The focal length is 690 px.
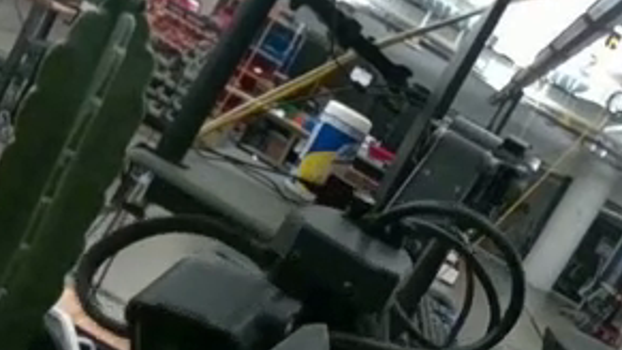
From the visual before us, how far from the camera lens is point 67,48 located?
396 mm

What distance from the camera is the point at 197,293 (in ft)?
0.835

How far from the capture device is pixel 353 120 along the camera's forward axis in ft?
4.523

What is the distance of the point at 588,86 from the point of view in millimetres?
4465

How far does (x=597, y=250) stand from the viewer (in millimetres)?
4533

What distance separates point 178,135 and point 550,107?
396.2 cm

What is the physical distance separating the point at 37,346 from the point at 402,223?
27.6cm

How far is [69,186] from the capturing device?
405 millimetres

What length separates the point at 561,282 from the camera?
181.16 inches

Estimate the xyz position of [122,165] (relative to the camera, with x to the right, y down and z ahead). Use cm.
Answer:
(-11.1, -0.5, 43.0)

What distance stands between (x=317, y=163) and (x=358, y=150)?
0.100 meters

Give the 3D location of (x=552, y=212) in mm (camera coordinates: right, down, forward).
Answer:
(1679, 260, 4658)

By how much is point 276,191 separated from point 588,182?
3798 mm

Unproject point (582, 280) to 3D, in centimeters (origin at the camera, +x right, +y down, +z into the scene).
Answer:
(186.7, 72.5, 455.5)

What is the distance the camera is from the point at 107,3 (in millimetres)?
402

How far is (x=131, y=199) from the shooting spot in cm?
110.1
